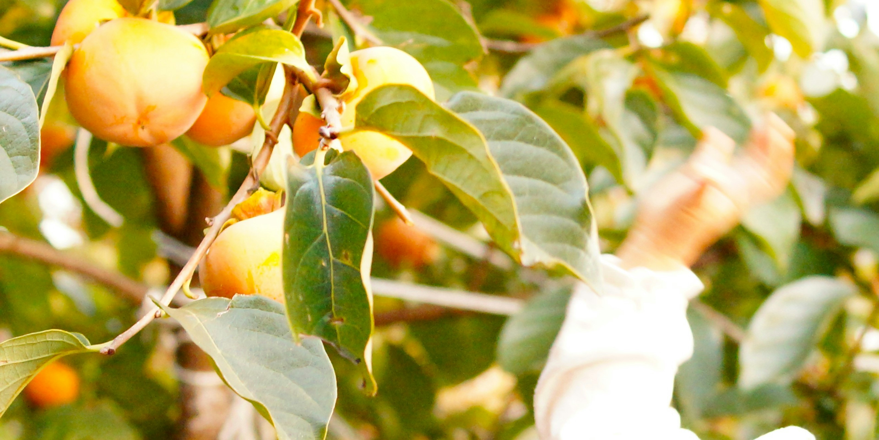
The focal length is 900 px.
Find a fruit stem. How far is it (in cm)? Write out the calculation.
Location: (220, 217)
Edges: (114, 352), (296, 88)
Size in pixels = sqrt((296 - 114)**2 + (352 - 88)**2) = 321 px
True size ~ 16.9 cm
Distance = focal length * true size / size in pixels = 900 * 16.9 / 321 = 47.4 cm
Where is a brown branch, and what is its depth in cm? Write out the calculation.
Location: (596, 34)
Edges: (489, 48), (649, 17)
Size in pixels = sqrt((649 - 489)**2 + (48 - 17)**2) = 163 px
True size ~ 16.9 cm
Distance = focal length * true size / size in pixels = 900 * 16.9 / 163 = 93.3 cm
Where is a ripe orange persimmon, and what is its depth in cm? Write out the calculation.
Location: (137, 81)
Edges: (65, 90), (202, 72)
Size in pixels = sqrt((202 - 65)**2 + (90 - 72)**2) = 138 px
True size ~ 7.4 cm
Distance = focal length * true size / size in pixels = 900 * 7.4 / 138 = 48.3 cm
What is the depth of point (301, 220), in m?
0.441
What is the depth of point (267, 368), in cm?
46.7
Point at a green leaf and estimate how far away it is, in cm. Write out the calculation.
Location: (330, 255)
Edges: (320, 151), (369, 392)
Size in pixels = sqrt((369 - 320)**2 + (392 - 151)**2) = 246 px
True size ~ 12.1 cm
Distance = focal length * true size / size in pixels = 900 * 12.1 / 246 = 44.3 cm
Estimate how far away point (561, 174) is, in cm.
47.3
